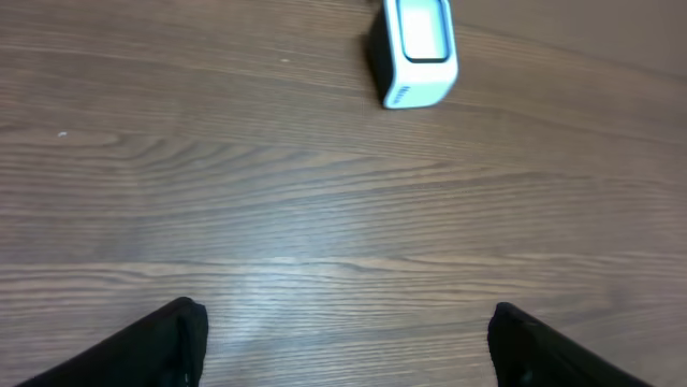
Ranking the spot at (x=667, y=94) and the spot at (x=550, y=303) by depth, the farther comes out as the spot at (x=667, y=94).
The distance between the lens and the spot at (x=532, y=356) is seven centimetres.
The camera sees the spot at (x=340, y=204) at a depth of thirty-eight centimetres.
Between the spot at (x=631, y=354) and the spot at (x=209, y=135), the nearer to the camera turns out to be the spot at (x=209, y=135).
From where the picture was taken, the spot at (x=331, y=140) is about forty-one centimetres away.
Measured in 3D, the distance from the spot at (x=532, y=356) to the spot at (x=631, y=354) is fifty-three centimetres.
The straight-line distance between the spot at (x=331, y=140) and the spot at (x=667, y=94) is seventy-five centimetres.
